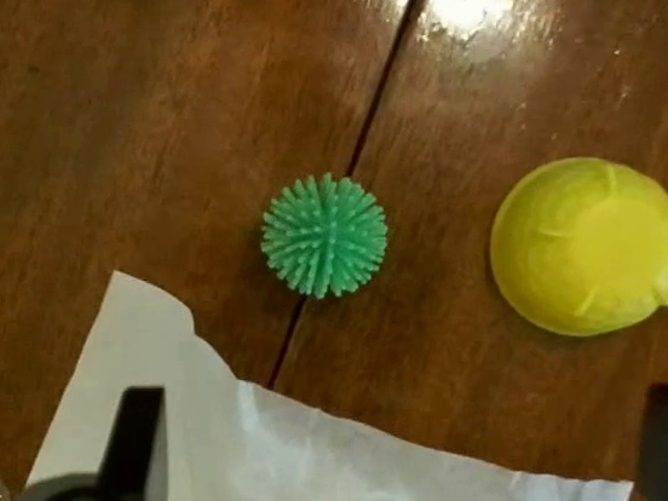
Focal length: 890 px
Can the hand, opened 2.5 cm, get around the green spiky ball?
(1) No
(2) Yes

1

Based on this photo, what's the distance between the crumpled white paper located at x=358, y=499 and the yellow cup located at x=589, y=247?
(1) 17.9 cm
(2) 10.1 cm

2

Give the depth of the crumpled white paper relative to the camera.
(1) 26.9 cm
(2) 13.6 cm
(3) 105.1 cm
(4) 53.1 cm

1

